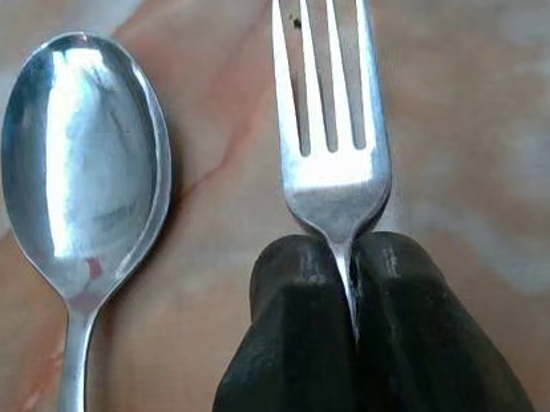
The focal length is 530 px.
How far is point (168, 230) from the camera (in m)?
0.125
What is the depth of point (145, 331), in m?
0.118
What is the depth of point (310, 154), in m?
0.124
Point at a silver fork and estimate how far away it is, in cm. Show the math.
Pixel: (335, 189)
Endpoints: (282, 163), (388, 155)
Apparent span = sqrt((388 - 282)^2 + (163 - 155)^2) = 106 px
Actual span ≈ 2.4 cm
Depth = focal length * actual span / apparent span = 530 * 2.4 / 106 = 12.0 cm
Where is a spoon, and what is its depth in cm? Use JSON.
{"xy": [84, 138], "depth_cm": 11.9}
